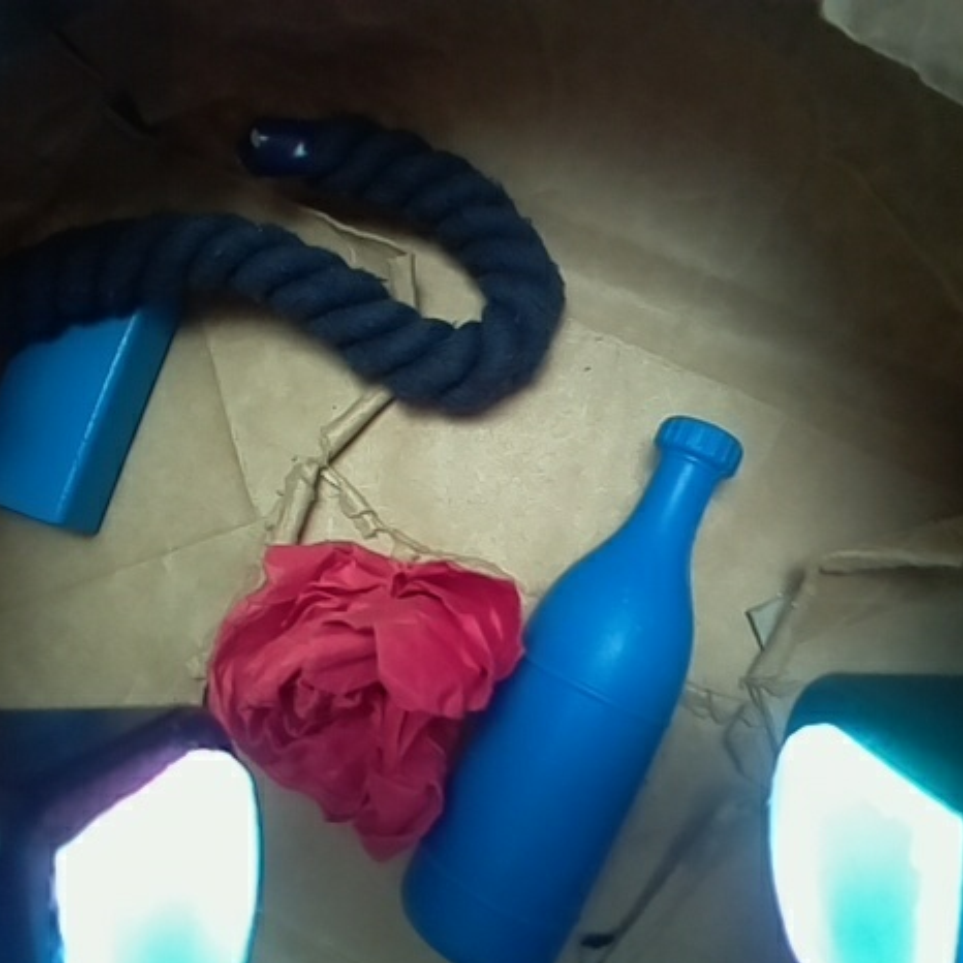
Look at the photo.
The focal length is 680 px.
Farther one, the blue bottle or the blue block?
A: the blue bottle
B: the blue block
B: the blue block
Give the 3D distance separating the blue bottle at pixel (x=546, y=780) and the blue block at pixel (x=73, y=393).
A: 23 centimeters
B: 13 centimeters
B: 13 centimeters
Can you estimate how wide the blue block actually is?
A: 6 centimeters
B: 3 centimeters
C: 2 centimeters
B: 3 centimeters
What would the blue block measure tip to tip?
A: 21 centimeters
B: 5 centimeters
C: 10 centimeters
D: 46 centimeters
B: 5 centimeters
